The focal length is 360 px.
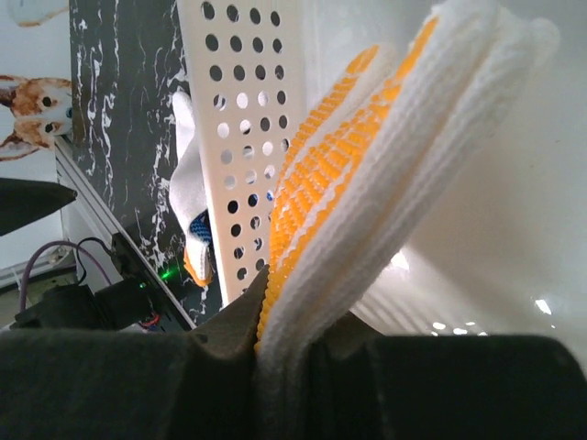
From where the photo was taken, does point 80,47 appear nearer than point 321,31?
No

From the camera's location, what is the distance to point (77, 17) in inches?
16.65

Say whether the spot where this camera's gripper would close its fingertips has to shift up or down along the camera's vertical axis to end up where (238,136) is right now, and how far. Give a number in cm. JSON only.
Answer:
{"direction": "up", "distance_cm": 6.8}

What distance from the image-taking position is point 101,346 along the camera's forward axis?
0.106 feet

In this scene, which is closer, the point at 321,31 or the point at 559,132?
the point at 559,132

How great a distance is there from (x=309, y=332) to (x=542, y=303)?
0.163 meters

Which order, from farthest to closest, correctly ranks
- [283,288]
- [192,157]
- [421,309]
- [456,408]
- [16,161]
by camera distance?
1. [16,161]
2. [192,157]
3. [421,309]
4. [283,288]
5. [456,408]

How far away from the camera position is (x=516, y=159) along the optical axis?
0.556 feet

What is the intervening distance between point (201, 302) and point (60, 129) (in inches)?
16.22

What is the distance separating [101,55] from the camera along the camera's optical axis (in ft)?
1.353

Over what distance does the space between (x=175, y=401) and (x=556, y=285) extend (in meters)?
0.200

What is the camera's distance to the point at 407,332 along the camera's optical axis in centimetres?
24.1

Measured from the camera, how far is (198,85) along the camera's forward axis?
0.595 feet

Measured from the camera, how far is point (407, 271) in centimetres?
22.7

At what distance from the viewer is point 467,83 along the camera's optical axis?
2.02 inches

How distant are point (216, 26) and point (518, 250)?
192mm

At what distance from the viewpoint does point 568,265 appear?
6.60 inches

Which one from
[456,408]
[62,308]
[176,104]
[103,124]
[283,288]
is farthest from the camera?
[103,124]

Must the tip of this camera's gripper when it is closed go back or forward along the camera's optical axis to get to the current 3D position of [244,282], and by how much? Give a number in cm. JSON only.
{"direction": "forward", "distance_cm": 7.2}

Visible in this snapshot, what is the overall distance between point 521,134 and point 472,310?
10.1 centimetres

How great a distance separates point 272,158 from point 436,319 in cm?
14.2

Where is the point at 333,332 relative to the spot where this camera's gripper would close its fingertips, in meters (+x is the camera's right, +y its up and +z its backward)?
(0.011, -0.004, 0.073)

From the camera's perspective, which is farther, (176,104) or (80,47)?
(80,47)

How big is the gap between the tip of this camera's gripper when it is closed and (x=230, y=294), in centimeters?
8.0

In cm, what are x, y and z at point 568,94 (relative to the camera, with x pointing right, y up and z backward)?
(11.5, 5.4, -15.0)

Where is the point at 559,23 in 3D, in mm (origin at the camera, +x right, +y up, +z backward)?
(108, 82, -145)

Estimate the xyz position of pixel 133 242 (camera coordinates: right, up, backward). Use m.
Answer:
(-0.231, -0.027, -0.515)
